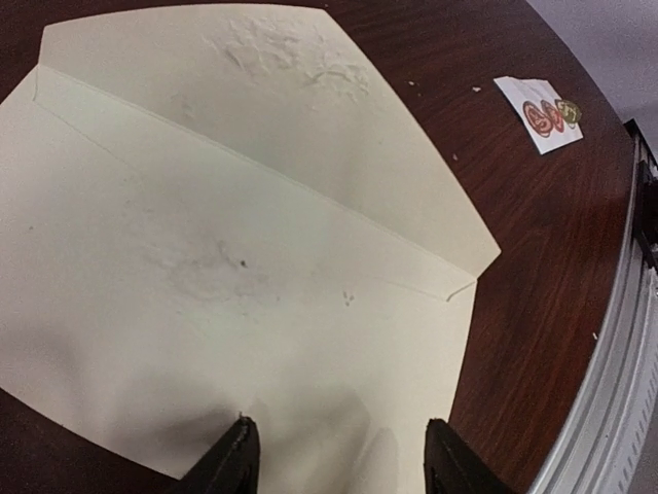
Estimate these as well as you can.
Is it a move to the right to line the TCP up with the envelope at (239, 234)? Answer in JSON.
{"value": false}

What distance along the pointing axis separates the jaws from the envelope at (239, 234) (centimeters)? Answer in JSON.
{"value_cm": 4.3}

